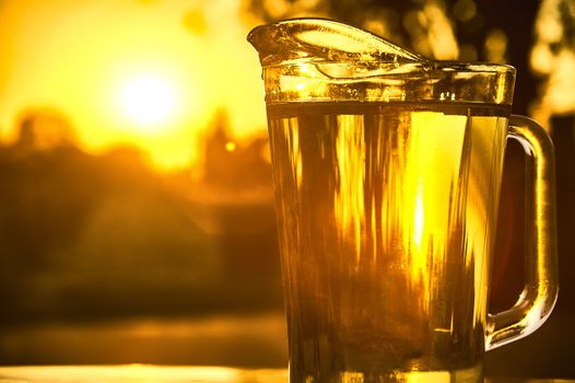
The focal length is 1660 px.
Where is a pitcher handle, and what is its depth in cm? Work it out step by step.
Position in the image: (536, 240)
Edges: (523, 336), (540, 126)
Apparent span = sqrt((540 - 523)**2 + (336 - 126)**2) = 211 px
True span ~ 11.5 cm
Depth = focal length * true span / apparent span = 1660 * 11.5 / 211 = 90.5 cm
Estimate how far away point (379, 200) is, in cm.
83.3
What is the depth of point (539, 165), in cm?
90.9
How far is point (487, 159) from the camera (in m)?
0.864
